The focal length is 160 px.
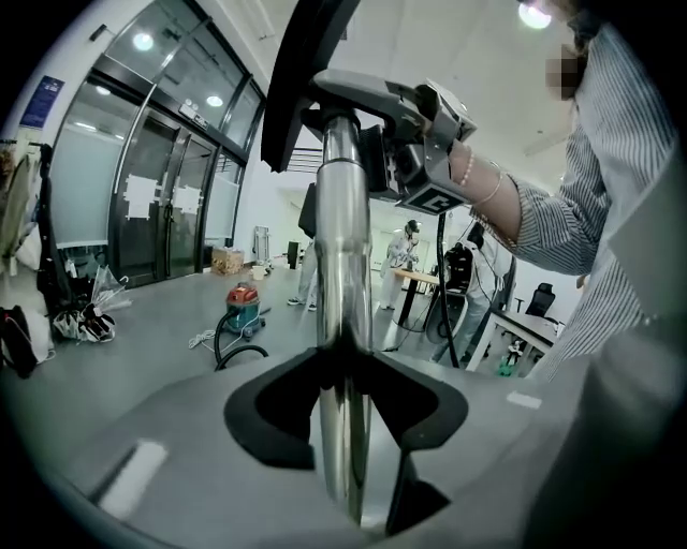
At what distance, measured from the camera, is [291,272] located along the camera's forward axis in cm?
407.3

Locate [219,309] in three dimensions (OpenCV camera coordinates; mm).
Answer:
(-1381, 436, 1550)

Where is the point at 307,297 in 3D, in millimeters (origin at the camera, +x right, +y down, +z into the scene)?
(-479, 375, 2225)

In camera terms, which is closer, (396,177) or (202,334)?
(396,177)

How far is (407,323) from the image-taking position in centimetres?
229.9

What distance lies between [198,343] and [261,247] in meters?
3.31

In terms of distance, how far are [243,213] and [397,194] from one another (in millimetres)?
3940

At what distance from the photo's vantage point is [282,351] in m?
1.24

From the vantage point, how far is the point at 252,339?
4.166 ft

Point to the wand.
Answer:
(340, 258)

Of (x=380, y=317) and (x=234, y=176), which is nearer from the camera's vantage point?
(x=380, y=317)

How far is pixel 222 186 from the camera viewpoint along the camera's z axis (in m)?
2.59

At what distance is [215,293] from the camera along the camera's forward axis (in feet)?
6.24

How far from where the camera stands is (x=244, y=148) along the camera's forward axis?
9.241ft

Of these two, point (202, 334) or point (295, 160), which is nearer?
point (202, 334)

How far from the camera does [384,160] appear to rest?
0.501 feet

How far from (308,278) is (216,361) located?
1.41 m

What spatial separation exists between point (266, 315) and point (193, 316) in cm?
79.2
